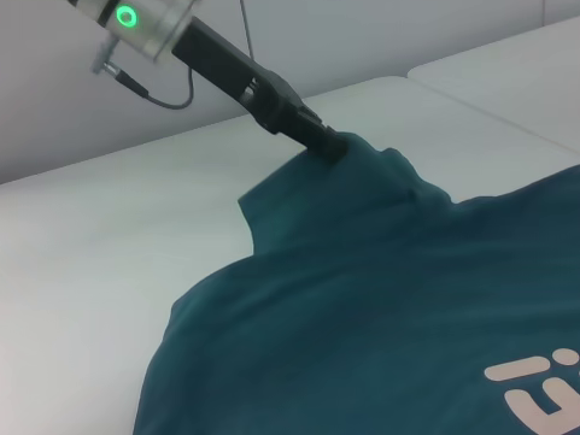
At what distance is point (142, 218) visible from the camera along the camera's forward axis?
2.176ft

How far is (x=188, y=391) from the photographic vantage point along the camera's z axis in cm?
43.0

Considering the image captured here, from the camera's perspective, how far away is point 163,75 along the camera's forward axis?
822 mm

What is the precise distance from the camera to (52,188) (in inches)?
29.97

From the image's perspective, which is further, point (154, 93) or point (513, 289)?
point (154, 93)

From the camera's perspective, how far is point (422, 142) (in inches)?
27.81

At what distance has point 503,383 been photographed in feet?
1.310

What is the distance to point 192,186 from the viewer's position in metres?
0.710

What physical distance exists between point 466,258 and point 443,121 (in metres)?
0.263

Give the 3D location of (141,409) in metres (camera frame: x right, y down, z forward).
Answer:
(-0.086, 0.111, 0.423)

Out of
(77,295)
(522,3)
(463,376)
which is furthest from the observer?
(522,3)

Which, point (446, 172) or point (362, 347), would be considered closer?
point (362, 347)

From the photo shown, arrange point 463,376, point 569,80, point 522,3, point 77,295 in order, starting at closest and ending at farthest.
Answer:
point 463,376 < point 77,295 < point 569,80 < point 522,3

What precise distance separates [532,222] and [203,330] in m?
0.254

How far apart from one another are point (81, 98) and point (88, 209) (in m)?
0.162

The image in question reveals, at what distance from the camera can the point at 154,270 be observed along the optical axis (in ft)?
1.895

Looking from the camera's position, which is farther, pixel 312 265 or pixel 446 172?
pixel 446 172

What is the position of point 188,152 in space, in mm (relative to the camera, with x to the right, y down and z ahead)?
(-110, -71, 790)

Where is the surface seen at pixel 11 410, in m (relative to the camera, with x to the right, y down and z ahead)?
(-0.173, 0.120, 0.456)

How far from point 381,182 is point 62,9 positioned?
40.0 cm

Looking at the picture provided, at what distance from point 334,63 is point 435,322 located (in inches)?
19.83

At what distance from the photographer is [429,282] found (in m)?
0.493

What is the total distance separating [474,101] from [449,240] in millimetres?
285
